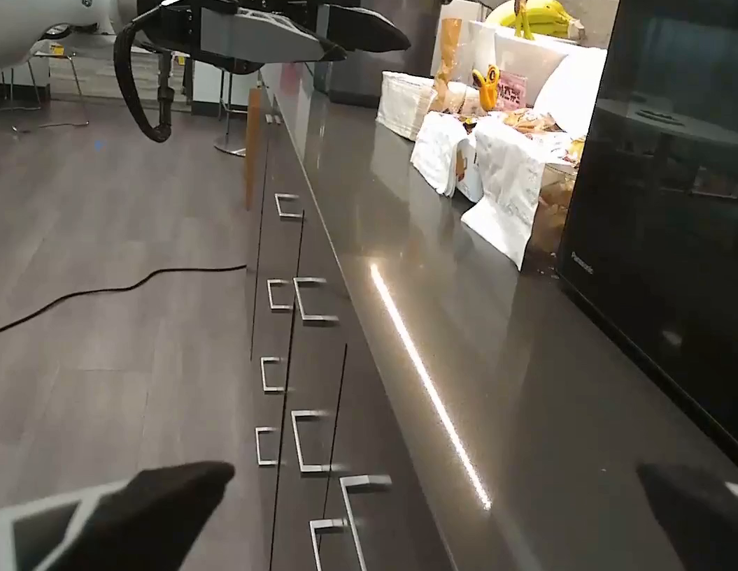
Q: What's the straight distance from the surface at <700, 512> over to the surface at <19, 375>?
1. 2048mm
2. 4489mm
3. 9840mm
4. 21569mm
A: 1. 2048mm
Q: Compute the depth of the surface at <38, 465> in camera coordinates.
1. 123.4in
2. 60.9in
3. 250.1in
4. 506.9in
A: 2. 60.9in
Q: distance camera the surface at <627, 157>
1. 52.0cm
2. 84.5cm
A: 1. 52.0cm
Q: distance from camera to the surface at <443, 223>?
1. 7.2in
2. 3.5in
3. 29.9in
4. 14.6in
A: 3. 29.9in
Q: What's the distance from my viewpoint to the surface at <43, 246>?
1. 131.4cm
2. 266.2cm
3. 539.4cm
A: 2. 266.2cm
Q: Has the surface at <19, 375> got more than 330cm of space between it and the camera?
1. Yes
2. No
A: 2. No
